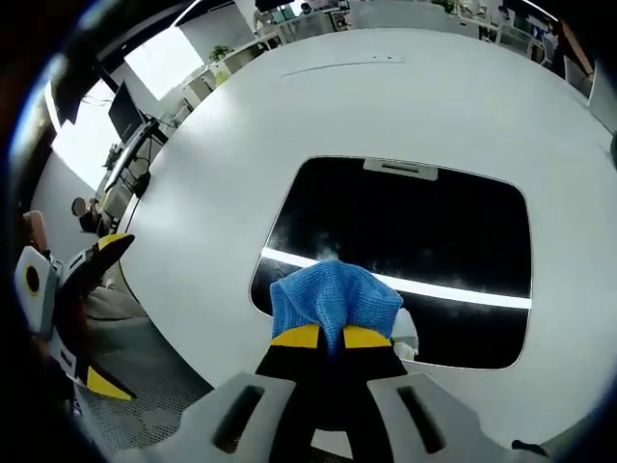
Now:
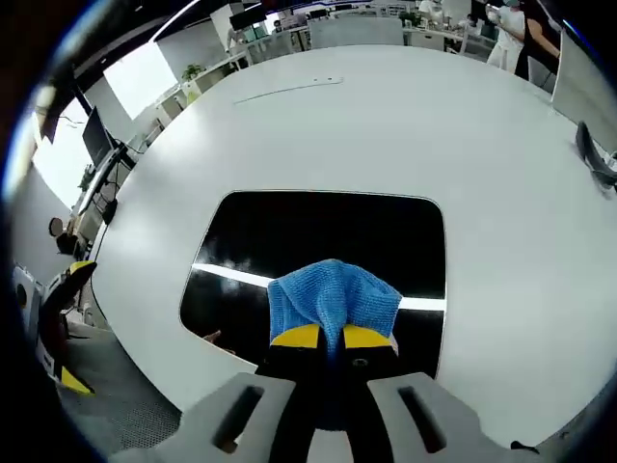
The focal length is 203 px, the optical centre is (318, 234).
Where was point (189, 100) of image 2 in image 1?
[218, 80]
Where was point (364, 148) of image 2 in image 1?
[448, 129]
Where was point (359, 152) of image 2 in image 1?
[444, 133]
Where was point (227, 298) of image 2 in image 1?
hidden
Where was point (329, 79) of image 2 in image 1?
[387, 58]
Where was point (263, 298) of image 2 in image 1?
hidden
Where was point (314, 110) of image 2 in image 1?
[385, 86]
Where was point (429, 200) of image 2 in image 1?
[511, 187]
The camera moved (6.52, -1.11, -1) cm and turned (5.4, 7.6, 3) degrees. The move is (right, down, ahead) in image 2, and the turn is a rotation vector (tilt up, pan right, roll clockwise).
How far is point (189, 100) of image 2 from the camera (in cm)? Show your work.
Match in image 1: (218, 80)
Lens distortion: too large to triangulate
Depth ≈ 261.9 cm
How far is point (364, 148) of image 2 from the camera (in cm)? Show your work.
Match in image 1: (448, 129)
Lens distortion: too large to triangulate
Depth ≈ 21.2 cm
